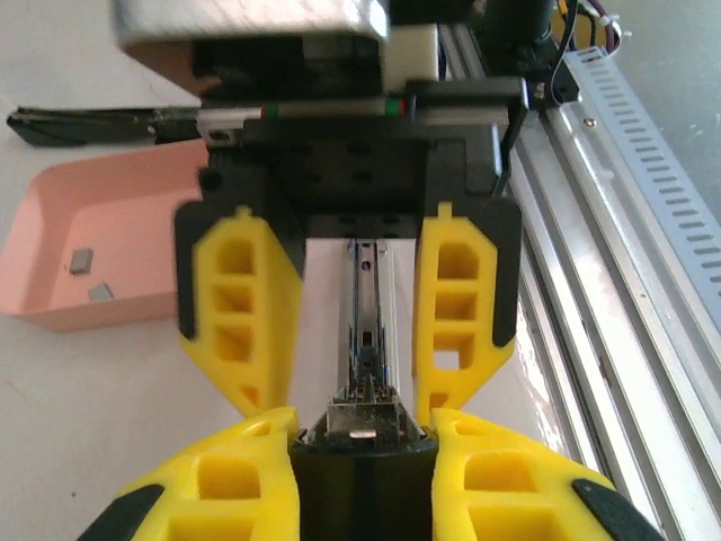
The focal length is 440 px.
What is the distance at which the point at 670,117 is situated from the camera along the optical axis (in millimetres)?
377

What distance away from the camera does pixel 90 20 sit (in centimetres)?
52.6

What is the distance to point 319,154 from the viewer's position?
127mm

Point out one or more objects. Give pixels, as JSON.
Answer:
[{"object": "stapler rail", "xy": [366, 327]}]

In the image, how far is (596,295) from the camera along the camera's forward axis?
293 mm

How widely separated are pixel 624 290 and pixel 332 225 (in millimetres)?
227

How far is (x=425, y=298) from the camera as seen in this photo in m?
0.116

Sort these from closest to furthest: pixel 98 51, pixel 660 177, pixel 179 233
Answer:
pixel 179 233
pixel 660 177
pixel 98 51

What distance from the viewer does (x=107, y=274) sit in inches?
13.01

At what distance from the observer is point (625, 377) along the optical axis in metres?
0.264

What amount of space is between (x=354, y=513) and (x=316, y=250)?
0.270 metres

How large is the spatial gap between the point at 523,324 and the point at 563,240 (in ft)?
0.243

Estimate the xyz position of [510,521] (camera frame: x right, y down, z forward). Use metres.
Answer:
(0.019, 0.033, 0.057)

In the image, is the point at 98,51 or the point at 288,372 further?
the point at 98,51

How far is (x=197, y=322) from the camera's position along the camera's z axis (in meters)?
0.122

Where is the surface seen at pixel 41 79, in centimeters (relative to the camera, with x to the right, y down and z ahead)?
(-34.4, -20.5, 47.1)

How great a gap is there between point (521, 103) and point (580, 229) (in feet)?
0.746

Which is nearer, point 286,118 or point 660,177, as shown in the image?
point 286,118
